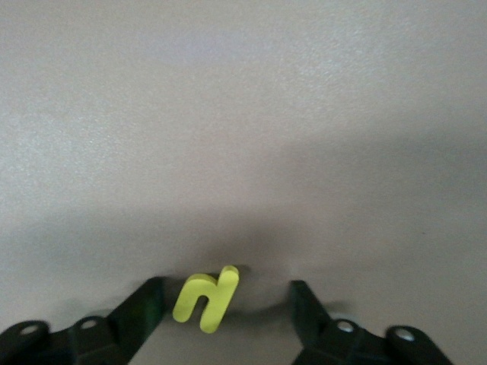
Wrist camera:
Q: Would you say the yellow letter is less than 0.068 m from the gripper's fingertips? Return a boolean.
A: True
